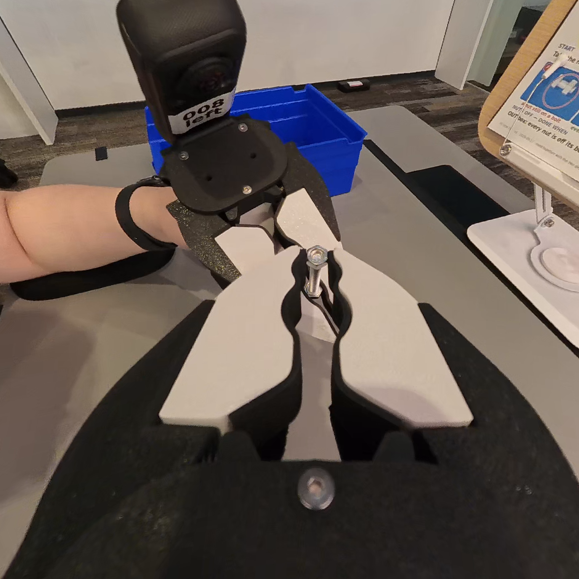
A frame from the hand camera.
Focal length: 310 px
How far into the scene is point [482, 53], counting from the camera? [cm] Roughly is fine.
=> 263
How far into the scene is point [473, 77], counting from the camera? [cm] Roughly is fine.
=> 280
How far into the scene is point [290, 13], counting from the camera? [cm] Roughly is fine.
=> 226
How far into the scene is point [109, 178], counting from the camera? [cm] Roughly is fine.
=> 55
